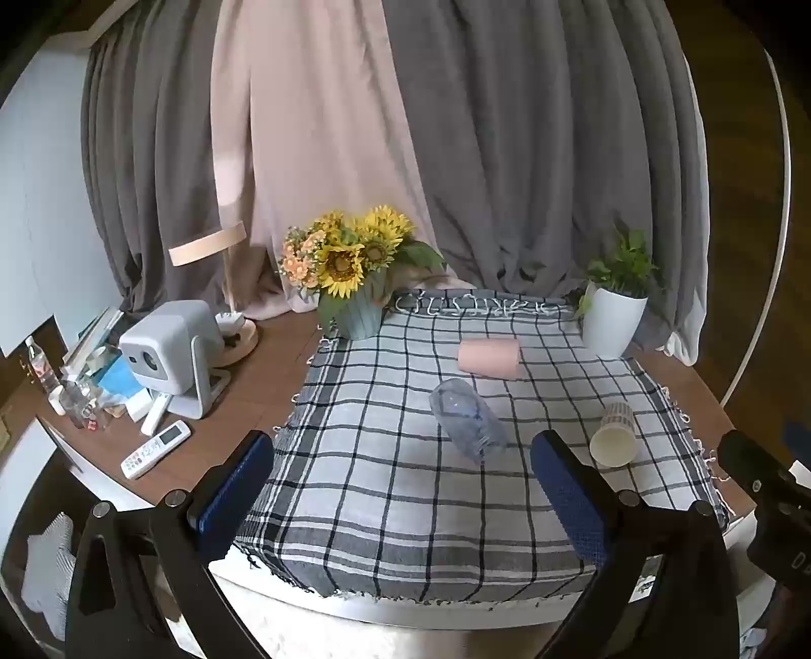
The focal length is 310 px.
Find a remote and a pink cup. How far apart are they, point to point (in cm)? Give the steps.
Remote: at (155, 449), depth ≈ 38.9 cm
Pink cup: at (489, 358), depth ≈ 51.8 cm
Offset across the image ≈ 59.6 cm
Depth offset = 51.8 - 38.9 = 12.9 cm
Distance = √(offset across the image² + depth offset²) = √(59.6² + 12.9²) = 61.0 cm
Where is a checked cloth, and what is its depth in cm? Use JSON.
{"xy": [385, 487], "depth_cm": 37.4}
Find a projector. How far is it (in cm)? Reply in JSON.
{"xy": [173, 350], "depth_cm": 40.2}
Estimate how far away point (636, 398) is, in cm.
45.8
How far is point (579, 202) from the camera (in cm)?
58.8
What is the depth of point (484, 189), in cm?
57.7
